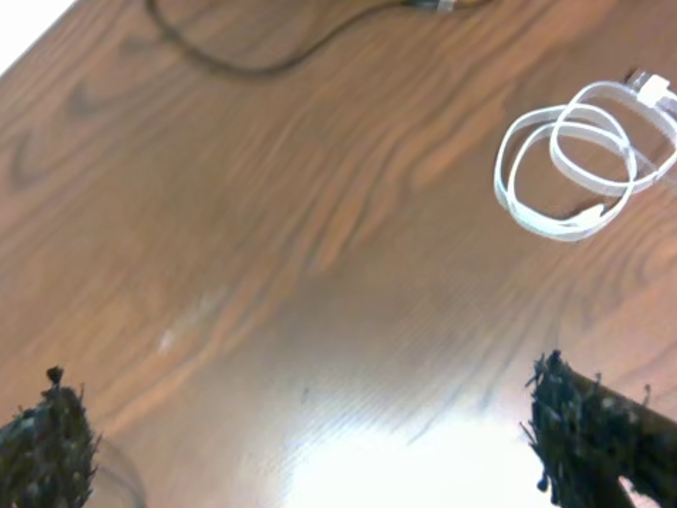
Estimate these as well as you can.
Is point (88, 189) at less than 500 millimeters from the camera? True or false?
True.

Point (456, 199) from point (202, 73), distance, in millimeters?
256

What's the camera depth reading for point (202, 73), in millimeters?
413

